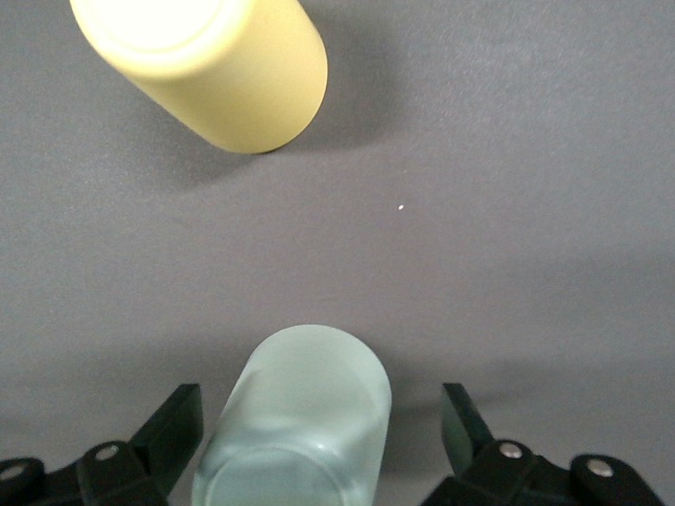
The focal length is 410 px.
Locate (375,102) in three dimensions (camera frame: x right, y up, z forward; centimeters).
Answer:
(1.7, 7.3, 19.5)

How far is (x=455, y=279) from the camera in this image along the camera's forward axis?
20.0 cm

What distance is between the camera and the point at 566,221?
0.20 meters

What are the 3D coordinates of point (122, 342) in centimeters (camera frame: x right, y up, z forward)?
(-11.3, -4.6, 21.1)

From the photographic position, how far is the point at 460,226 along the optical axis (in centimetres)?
19.8

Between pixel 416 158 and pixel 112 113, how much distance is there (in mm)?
152

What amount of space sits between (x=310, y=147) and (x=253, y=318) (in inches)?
3.55

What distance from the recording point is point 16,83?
203mm

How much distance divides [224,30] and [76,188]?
14.2 cm

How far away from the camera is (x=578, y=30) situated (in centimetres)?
18.8

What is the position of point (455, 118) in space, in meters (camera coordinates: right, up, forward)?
(0.055, 0.065, 0.194)

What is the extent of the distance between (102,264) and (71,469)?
12.5 cm

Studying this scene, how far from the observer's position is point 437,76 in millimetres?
193

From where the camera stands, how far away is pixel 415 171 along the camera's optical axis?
0.646ft

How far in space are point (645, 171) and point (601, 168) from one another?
0.02 m

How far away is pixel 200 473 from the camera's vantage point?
120 mm

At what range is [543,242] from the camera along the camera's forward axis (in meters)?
0.20

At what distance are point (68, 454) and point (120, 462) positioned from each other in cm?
15.6

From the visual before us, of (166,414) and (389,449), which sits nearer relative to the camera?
(166,414)

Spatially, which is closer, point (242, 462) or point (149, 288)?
point (242, 462)

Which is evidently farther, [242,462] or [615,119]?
[615,119]
